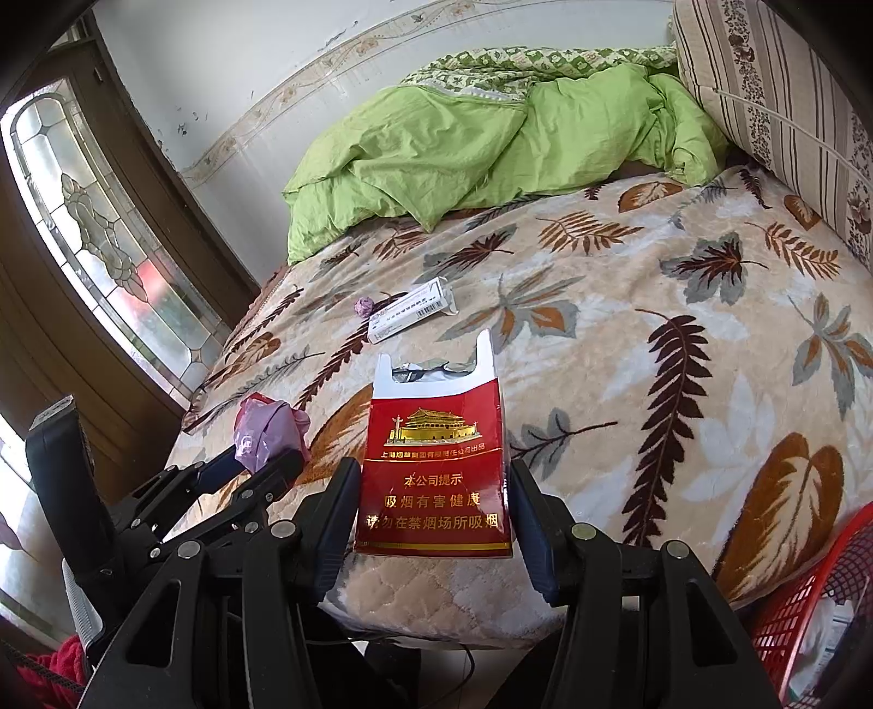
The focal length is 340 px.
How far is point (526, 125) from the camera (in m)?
0.523
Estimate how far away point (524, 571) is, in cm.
18.6
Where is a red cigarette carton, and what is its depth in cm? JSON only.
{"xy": [434, 480], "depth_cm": 11.2}
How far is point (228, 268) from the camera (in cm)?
106.6
